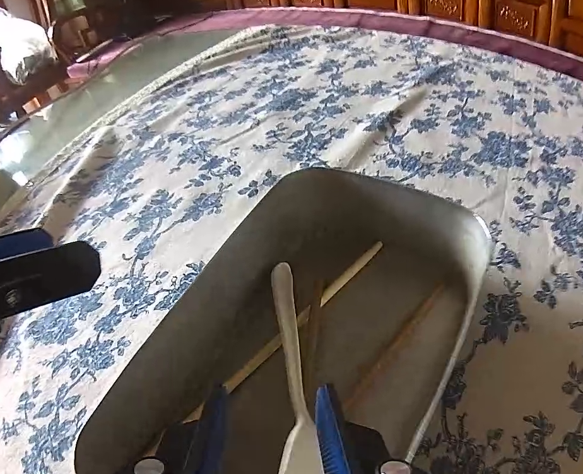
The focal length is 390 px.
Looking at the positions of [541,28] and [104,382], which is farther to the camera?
[541,28]

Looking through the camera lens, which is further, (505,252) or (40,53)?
(40,53)

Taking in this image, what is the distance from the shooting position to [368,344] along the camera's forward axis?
201 millimetres

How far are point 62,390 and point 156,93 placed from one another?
1.425 feet

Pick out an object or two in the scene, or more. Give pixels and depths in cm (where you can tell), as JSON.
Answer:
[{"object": "tray", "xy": [470, 279]}, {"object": "white plastic fork", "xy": [303, 459], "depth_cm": 15.5}]

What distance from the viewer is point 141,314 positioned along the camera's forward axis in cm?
24.2

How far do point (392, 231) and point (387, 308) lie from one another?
0.152 feet

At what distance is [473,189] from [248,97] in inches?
11.02

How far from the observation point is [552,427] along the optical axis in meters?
0.151

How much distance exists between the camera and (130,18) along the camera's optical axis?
1.388m

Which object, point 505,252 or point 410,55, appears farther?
point 410,55

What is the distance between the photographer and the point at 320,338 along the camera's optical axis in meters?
0.208

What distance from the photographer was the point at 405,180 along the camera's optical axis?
296 millimetres

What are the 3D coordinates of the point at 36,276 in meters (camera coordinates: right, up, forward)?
(-0.080, -0.009, 0.104)

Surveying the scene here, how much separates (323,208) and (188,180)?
0.498 ft

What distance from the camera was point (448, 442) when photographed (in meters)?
0.159

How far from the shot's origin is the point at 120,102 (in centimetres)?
52.8

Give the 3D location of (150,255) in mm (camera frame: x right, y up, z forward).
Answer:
(-105, -12, 278)
